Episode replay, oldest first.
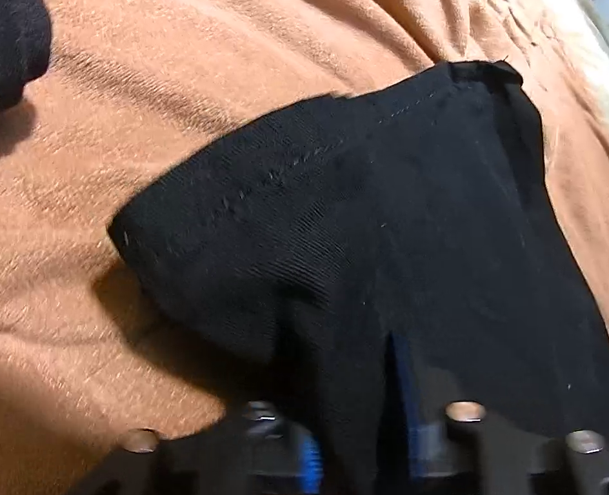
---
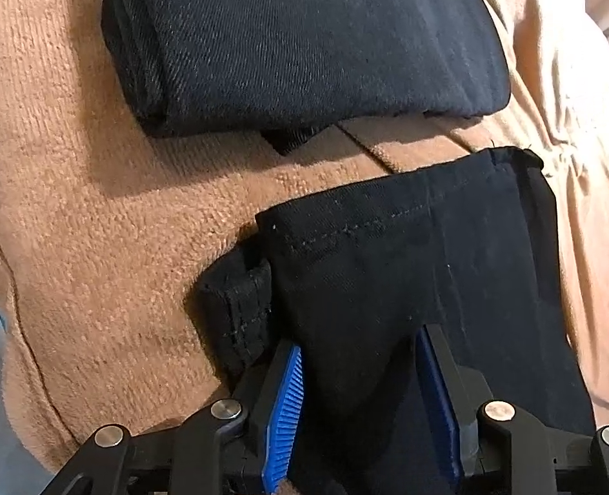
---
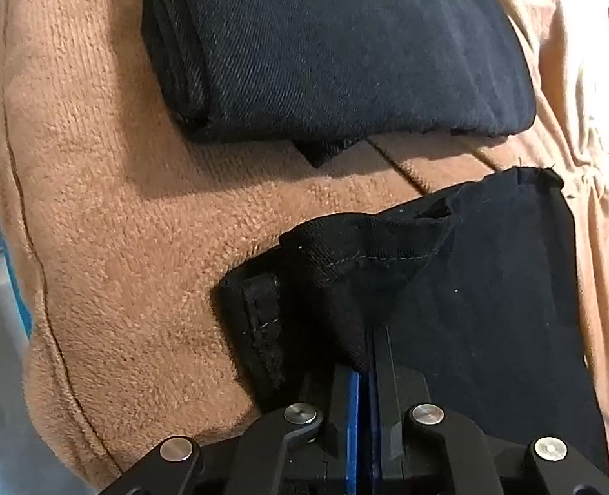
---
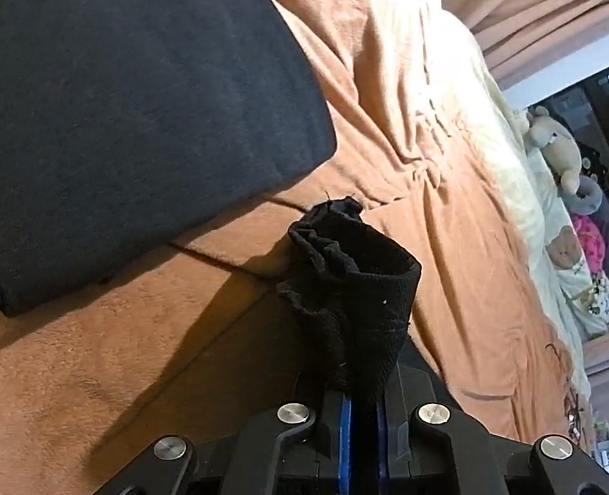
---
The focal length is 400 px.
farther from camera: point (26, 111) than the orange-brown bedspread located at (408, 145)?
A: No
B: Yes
A

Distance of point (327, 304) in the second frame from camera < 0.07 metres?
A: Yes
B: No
B

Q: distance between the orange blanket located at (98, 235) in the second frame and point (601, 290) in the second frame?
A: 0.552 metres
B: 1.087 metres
A

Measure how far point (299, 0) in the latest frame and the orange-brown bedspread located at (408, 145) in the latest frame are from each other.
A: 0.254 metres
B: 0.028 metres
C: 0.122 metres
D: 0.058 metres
A

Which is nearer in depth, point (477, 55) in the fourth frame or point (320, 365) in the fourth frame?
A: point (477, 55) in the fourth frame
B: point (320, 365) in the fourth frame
B

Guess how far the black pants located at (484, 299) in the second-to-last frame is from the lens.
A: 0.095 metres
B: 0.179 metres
B

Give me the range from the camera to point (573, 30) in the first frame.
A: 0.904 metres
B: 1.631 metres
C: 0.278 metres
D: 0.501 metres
D

